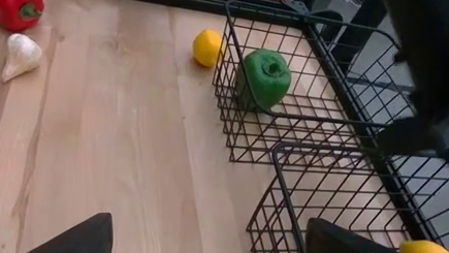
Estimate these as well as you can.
**Question:** Reading the photo as a north-up map, which of the garlic bulb at pixel x=25, y=51 or the lemon at pixel x=423, y=251 would you reach first when walking in from its southern edge?
**Answer:** the lemon

**Question:** In a horizontally mirrored copy of this shot, the green pepper at pixel x=265, y=66 sits on which side of the garlic bulb at pixel x=25, y=51, left or right?
**Answer:** left

**Question:** In the camera image, is it false that the lemon at pixel x=423, y=251 isn't on the green pepper at pixel x=265, y=66's right?
**Answer:** yes

**Question:** If this photo were mirrored left-to-right, would the garlic bulb at pixel x=25, y=51 then appear to the left of the lemon at pixel x=423, y=251?
**Answer:** no

